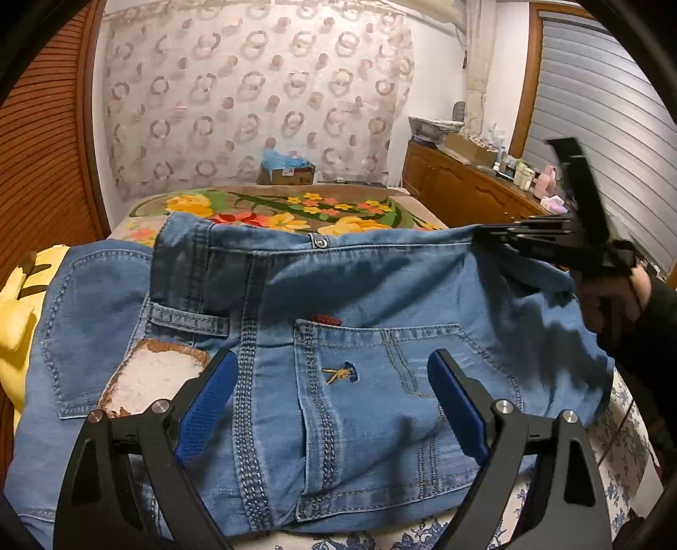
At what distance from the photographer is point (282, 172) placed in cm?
151.8

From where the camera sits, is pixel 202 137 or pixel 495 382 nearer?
pixel 495 382

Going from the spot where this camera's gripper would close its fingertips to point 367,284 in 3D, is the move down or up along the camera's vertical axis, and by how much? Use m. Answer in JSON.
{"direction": "up", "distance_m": 0.035}

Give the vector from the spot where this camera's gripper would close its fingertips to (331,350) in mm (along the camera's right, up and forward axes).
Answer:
(0, -6, 30)

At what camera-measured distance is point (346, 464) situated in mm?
100

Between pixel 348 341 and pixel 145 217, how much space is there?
990mm

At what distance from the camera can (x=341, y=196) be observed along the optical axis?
1184mm

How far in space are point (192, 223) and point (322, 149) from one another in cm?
181.6

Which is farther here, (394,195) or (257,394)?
(394,195)

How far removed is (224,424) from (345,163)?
1.949 m

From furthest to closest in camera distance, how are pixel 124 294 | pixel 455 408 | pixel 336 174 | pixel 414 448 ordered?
pixel 336 174, pixel 124 294, pixel 414 448, pixel 455 408

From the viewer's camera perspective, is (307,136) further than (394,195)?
Yes

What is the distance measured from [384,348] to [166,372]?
5.36 inches

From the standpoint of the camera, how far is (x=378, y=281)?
185mm

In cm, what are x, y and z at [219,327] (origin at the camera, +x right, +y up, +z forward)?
(-6.7, -2.5, 14.6)

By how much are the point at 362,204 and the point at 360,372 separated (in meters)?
1.093

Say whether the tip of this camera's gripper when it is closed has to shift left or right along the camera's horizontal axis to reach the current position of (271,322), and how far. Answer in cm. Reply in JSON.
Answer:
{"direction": "left", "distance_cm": 3.7}

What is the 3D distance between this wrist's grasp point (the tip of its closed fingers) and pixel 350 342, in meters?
0.041

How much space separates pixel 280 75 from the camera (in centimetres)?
127.3

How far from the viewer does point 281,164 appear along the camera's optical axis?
61.10 inches

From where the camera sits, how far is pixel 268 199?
1061 mm

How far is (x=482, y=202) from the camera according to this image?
1.329 meters

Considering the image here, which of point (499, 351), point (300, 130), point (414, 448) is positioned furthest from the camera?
point (300, 130)

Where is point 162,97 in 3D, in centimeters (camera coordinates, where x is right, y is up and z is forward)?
(-107.3, 118.7, 107.1)

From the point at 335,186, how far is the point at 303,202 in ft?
0.974

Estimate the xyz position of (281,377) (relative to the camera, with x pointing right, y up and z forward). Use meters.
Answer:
(-0.028, -0.050, 0.136)

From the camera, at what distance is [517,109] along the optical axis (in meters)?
1.157
